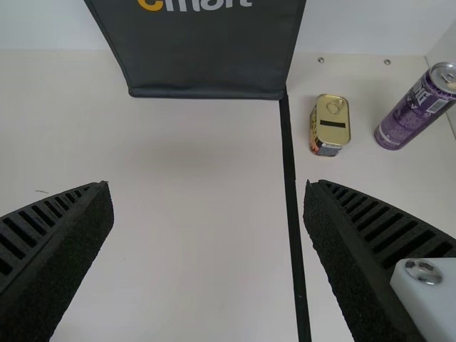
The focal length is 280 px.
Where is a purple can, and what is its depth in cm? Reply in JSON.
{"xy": [417, 106], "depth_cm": 39.8}
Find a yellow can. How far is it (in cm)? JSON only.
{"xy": [329, 125], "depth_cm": 46.0}
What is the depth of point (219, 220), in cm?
43.8
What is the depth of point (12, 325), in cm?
6.4
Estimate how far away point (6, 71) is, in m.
0.561
